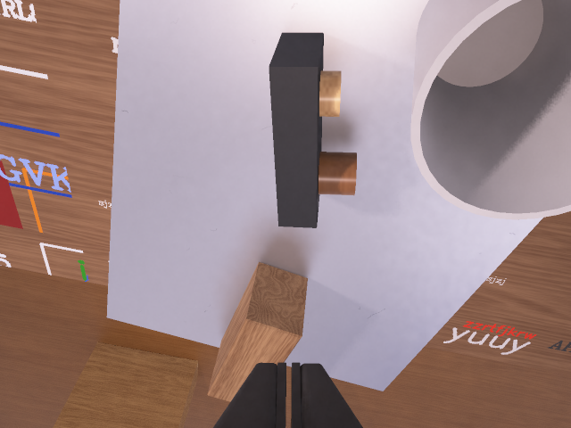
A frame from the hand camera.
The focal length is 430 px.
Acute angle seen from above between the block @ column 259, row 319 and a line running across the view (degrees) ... 70
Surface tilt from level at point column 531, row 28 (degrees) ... 0
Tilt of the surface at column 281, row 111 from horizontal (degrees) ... 0
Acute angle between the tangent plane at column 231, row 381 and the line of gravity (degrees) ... 90
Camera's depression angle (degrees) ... 50
